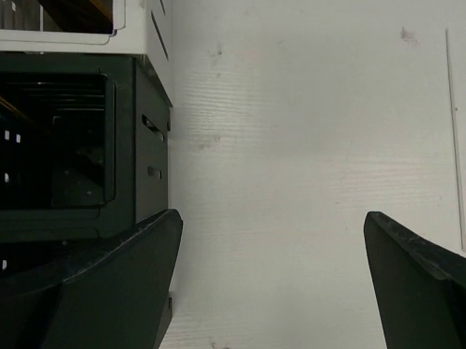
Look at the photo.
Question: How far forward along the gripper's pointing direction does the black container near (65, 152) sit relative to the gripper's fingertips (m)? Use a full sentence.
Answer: Measured along the approach axis, the fingertips are short of the black container near (65, 152) by 0.122 m.

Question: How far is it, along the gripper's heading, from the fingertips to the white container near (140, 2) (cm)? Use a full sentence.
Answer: In the gripper's forward direction, the gap from the tips to the white container near (140, 2) measures 12.7 cm.

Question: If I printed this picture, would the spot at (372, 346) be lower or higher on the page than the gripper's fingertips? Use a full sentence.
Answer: In the picture, the spot at (372, 346) appears lower than the gripper's fingertips.

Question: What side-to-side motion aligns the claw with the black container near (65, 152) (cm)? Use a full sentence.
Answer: The lateral shift required before the jaws line up with the black container near (65, 152) is 17.7 cm to the left.

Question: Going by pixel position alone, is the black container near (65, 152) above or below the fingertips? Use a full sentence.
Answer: In the photo, the black container near (65, 152) is above the fingertips.

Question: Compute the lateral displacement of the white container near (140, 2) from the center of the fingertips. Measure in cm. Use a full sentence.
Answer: Seen from the wrist camera, the white container near (140, 2) is offset from the fingertips by 7.9 cm to the left.

